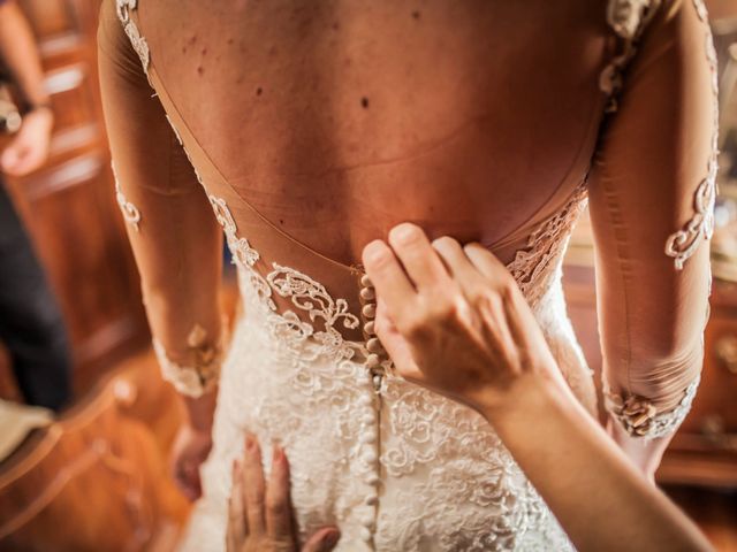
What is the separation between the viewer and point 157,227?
28.2 inches

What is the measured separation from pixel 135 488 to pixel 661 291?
50.0 inches

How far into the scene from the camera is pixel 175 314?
82cm

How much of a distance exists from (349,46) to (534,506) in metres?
0.54

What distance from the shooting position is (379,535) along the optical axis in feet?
2.30

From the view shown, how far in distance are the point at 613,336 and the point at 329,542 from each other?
390 mm

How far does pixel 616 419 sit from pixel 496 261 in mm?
340

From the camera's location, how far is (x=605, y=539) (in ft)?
1.55

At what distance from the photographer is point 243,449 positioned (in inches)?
31.5

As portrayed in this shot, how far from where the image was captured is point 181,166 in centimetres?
67

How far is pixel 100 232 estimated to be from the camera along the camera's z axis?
89.0 inches

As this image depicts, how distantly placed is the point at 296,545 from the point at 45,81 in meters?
1.78

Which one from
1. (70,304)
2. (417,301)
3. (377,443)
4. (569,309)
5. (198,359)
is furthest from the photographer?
(70,304)

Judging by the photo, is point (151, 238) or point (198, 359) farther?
point (198, 359)

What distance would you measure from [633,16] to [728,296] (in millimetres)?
1274

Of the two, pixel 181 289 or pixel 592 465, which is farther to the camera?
pixel 181 289

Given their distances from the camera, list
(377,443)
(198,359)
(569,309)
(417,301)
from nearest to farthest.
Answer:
1. (417,301)
2. (377,443)
3. (198,359)
4. (569,309)

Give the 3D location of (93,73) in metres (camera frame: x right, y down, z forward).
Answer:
(-0.92, -0.68, 2.10)

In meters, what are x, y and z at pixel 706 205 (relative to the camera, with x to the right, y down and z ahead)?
(0.28, -0.06, 0.52)

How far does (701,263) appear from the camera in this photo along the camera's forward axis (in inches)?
22.0

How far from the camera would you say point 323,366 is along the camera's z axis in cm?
68

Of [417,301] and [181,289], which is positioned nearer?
[417,301]

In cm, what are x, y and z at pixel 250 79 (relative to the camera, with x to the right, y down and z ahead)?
(-9, -15, 49)
